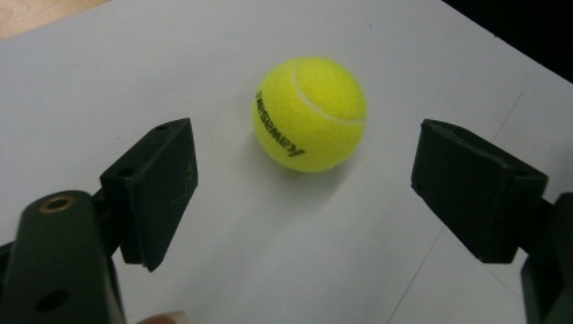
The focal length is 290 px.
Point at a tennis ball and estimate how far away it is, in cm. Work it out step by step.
Pixel: (308, 107)
Edges: (309, 57), (309, 172)
Size in the image = 172 - 57 = 115 px
Actual size ≈ 6.2 cm
Distance = focal length * actual size / size in the image = 290 * 6.2 / 115 = 15.6 cm
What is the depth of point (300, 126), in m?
0.147
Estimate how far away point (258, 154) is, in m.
0.193
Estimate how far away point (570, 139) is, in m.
0.259
